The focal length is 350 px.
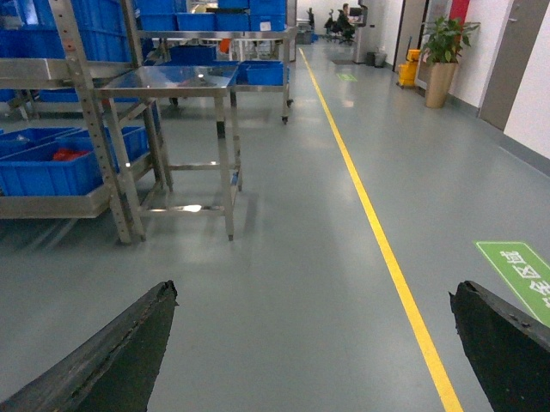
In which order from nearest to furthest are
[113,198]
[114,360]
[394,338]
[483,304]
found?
[114,360] → [483,304] → [394,338] → [113,198]

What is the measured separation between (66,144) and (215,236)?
947 mm

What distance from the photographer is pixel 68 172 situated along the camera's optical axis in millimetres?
1451

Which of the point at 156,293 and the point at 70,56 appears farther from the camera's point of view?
the point at 70,56

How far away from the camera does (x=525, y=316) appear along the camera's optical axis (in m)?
0.085

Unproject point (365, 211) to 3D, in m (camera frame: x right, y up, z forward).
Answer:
(0.510, 0.009, 2.114)

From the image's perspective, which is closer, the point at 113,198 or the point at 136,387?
the point at 136,387

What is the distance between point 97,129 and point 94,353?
163.2 centimetres

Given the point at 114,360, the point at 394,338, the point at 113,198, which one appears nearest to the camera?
the point at 114,360

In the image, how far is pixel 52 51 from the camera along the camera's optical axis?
1634 millimetres

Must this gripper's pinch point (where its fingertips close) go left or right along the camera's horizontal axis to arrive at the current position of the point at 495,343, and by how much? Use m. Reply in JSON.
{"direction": "right", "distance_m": 0.043}

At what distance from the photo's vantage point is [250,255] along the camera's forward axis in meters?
1.736

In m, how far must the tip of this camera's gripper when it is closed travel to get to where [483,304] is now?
0.045

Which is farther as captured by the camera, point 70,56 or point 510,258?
point 510,258

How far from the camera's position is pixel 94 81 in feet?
4.915

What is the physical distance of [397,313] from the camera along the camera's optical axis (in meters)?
1.405

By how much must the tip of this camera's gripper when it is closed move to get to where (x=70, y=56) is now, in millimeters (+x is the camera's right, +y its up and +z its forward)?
(-815, 621, 1208)

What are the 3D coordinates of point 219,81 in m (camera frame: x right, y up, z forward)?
(-0.278, 0.586, 1.539)

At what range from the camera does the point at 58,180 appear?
1466 mm

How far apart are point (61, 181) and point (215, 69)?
962 mm

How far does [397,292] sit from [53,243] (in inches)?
68.44

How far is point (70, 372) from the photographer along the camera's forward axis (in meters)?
0.065

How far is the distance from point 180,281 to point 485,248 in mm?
1530

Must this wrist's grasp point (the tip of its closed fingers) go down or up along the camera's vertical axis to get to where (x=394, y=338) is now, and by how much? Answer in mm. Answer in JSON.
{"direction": "down", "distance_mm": 450}

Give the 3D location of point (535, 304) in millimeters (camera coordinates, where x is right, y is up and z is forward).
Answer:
(1066, -384, 1451)

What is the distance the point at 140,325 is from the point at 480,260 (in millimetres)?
1922

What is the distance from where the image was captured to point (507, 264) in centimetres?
167.4
